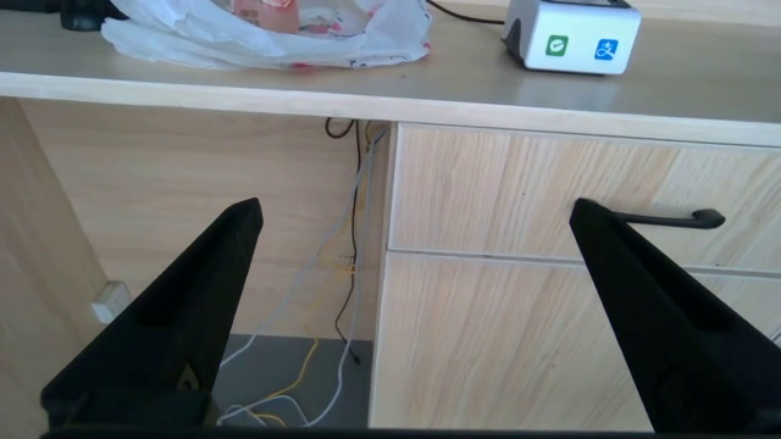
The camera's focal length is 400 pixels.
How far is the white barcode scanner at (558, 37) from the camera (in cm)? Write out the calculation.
True span: about 12.4 cm
Edge pixels: (504, 37), (636, 37)
Span in the image = 636 - 504 = 132 px
Distance from the camera = focal length * true span / span in the image = 400 * 12.4 / 132 = 37.6 cm
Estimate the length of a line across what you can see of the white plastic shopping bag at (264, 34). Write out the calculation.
True span: about 30.0 cm
Edge pixels: (103, 34), (427, 34)
Span in the image = 427 - 103 = 324 px
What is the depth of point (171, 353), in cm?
7.2
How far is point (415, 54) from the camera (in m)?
0.37
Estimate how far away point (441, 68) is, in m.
0.37
